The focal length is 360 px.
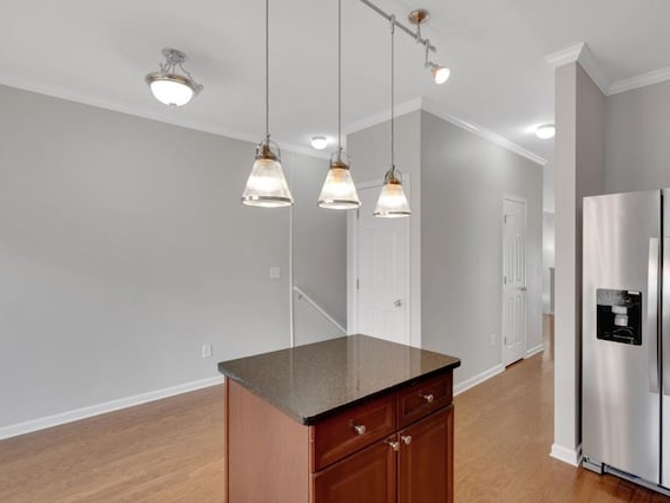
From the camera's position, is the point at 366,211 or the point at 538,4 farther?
the point at 366,211

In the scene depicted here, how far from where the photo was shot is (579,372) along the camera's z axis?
2.48m

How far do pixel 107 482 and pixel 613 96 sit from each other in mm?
4647

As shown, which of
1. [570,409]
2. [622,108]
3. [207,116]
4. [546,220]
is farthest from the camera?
[546,220]

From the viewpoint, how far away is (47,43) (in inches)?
89.7

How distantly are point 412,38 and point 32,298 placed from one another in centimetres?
341

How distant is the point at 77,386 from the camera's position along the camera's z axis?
9.74 feet

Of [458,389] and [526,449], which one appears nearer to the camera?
[526,449]

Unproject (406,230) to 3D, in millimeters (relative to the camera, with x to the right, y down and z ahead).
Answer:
(664, -193, 3353)

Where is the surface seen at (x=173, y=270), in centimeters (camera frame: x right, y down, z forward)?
(-161, 19, 351)

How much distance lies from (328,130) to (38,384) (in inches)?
140

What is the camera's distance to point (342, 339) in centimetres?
215

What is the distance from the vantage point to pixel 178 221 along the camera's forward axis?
355 centimetres

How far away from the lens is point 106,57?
2.46 m

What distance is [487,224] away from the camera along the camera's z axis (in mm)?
4082

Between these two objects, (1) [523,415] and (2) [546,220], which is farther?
(2) [546,220]

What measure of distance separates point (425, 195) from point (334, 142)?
1.62 meters

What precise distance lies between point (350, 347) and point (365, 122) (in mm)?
2548

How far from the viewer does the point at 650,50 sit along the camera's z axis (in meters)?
2.46

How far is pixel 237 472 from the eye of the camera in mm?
1563

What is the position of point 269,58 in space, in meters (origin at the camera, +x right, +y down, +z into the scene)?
(-0.46, -1.35, 2.49)

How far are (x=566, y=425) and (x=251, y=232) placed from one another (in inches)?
131

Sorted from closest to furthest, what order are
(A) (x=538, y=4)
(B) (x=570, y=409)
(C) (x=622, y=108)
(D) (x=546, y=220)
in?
(A) (x=538, y=4)
(B) (x=570, y=409)
(C) (x=622, y=108)
(D) (x=546, y=220)
